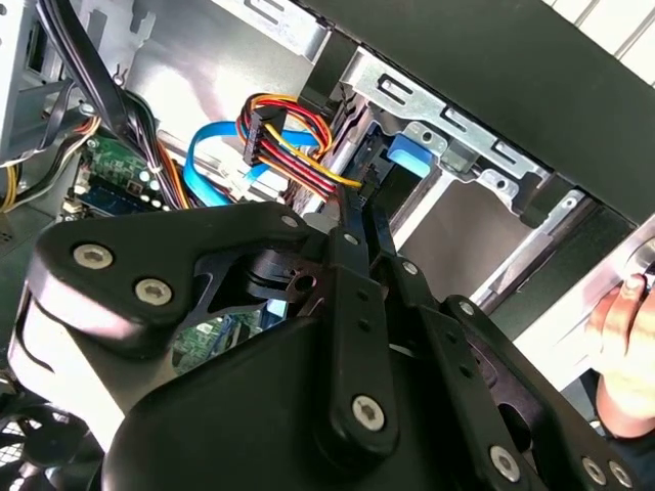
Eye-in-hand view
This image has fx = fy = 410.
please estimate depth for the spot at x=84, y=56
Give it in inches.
6.6
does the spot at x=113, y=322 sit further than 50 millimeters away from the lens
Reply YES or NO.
YES.
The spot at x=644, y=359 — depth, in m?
0.343
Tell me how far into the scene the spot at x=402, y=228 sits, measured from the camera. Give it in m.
0.172
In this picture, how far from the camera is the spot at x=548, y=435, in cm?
9.1
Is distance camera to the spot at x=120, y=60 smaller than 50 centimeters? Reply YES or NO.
YES.
